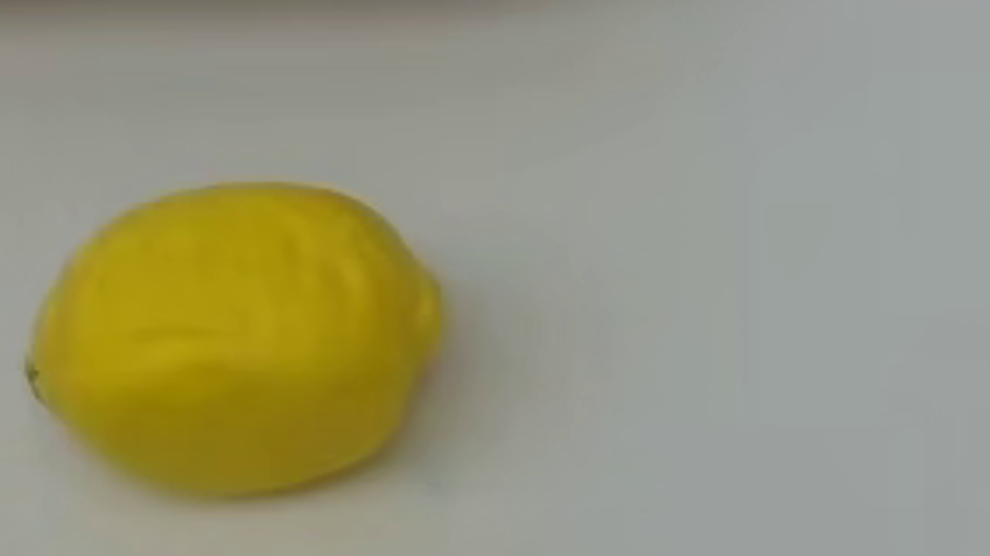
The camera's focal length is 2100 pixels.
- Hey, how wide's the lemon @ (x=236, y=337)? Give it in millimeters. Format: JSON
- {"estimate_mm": 76}
